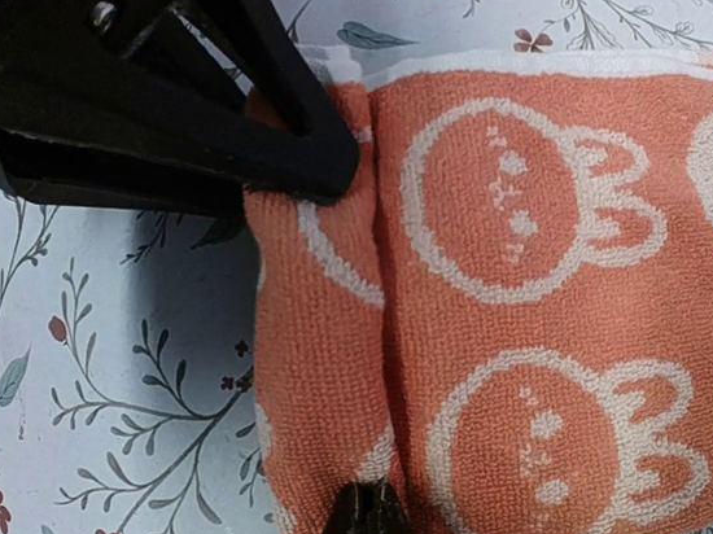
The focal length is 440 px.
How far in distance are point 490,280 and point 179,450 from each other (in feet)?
0.313

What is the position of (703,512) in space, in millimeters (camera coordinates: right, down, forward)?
(82, 58, 71)

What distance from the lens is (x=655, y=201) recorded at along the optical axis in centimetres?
9.3

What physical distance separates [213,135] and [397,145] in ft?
0.152

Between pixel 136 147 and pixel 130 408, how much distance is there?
0.083 meters

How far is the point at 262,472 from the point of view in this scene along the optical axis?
107 millimetres

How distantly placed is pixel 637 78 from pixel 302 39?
0.107 meters

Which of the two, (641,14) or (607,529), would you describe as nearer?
(607,529)

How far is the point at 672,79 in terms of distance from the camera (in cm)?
9.9

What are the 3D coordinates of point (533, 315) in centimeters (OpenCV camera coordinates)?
(3.9, 1.1, 9.2)

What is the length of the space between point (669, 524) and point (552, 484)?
0.111 ft

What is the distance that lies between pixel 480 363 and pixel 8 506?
178 millimetres

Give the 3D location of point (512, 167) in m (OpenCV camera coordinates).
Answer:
(0.037, -0.024, 0.100)

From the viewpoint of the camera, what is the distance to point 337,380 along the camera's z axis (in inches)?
3.43

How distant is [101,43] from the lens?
0.066 m

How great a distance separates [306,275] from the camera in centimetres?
8.9

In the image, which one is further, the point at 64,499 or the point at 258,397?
the point at 64,499

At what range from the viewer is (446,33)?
0.420 ft

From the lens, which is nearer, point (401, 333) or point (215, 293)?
point (401, 333)

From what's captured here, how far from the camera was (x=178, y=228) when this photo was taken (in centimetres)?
12.7

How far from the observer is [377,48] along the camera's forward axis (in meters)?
0.131
